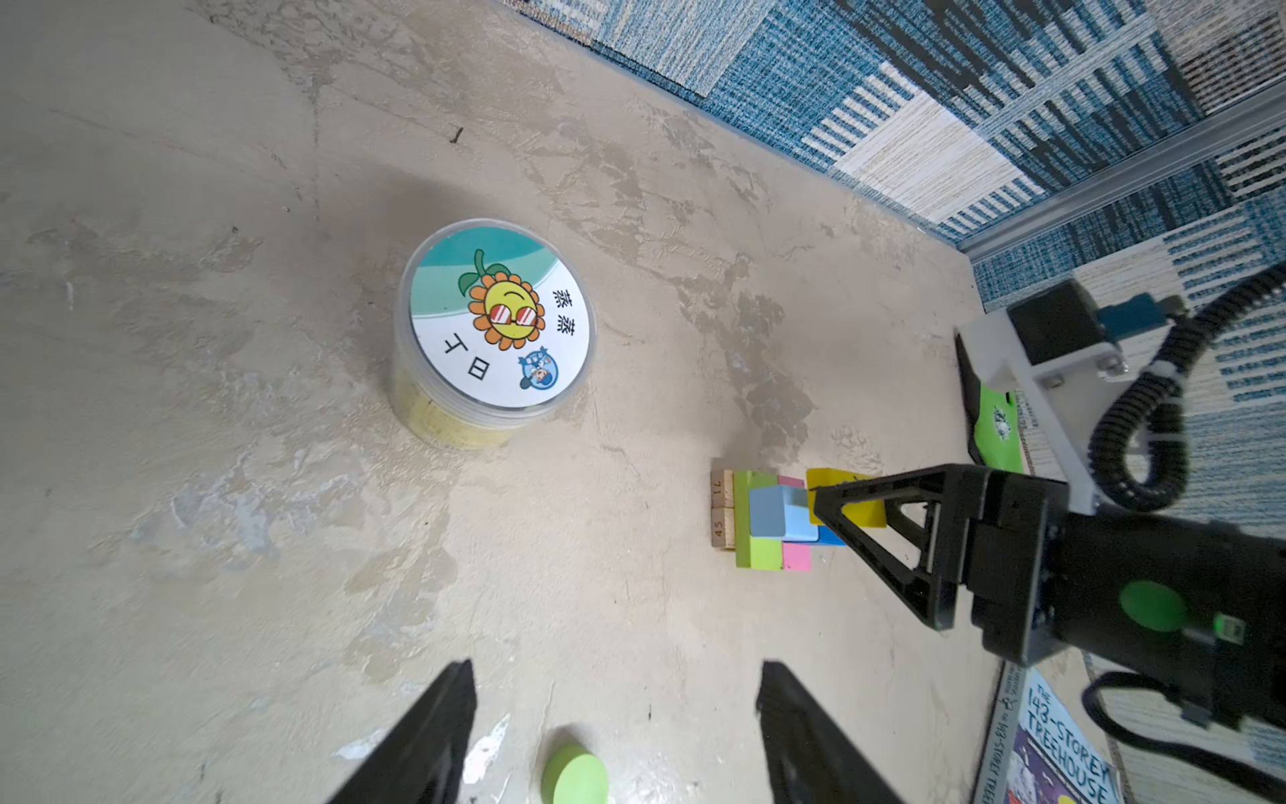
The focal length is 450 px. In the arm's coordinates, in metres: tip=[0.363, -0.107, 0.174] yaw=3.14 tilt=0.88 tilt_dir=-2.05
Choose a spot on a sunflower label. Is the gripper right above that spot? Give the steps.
Sunflower label: at (489, 277)
Where the gripper would land: (457, 580)
Error right in the image ≈ -0.014 m (measured parallel to the ground, though from here the point appears right of the landing spot)
Error up in the image ≈ 0.118 m
Image right, in the arm's axes = (cos(yaw), sin(yaw)) = (cos(3.14), sin(3.14)) = (-1.000, 0.002)
Image up, in the arm's axes = (-sin(yaw), cos(yaw)) = (-0.002, -1.000)
Move = error right × image right + error up × image up = -0.014 × (-1.000, 0.002) + 0.118 × (-0.002, -1.000) = (0.014, -0.118) m
New position = tip + move = (0.363, -0.107) + (0.014, -0.118) = (0.377, -0.225) m
Length of the move = √(0.014² + (-0.118)²) = 0.119 m
Lined up (within 0.02 m)? 0.119 ≥ 0.02, so no
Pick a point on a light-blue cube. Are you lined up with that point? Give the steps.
Light-blue cube: at (779, 504)
Where the gripper would land: (457, 580)
Error right in the image ≈ 0.181 m
Error up in the image ≈ 0.037 m
Image right, in the arm's axes = (cos(yaw), sin(yaw)) = (cos(3.14), sin(3.14)) = (-1.000, 0.002)
Image up, in the arm's axes = (-sin(yaw), cos(yaw)) = (-0.002, -1.000)
Move = error right × image right + error up × image up = 0.181 × (-1.000, 0.002) + 0.037 × (-0.002, -1.000) = (-0.181, -0.037) m
New position = tip + move = (0.363, -0.107) + (-0.181, -0.037) = (0.182, -0.144) m
Length of the move = √((-0.181)² + (-0.037)²) = 0.185 m
Lined up (within 0.02 m)? 0.185 ≥ 0.02, so no
